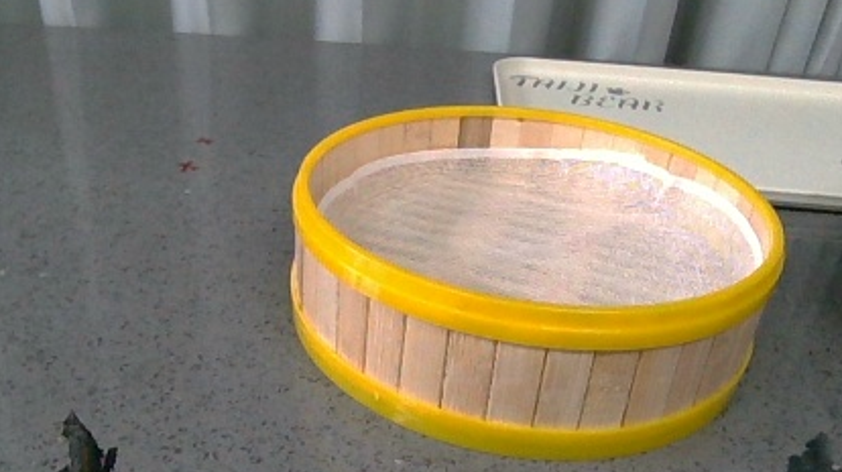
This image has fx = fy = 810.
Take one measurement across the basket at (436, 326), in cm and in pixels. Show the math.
Physical size ≈ 18.8 cm
Edges: (296, 236), (755, 328)
Size in the image = √((755 - 296)² + (328 - 236)²) = 468 px
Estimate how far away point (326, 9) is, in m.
0.801
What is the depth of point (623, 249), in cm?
40.2
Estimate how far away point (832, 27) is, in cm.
77.0
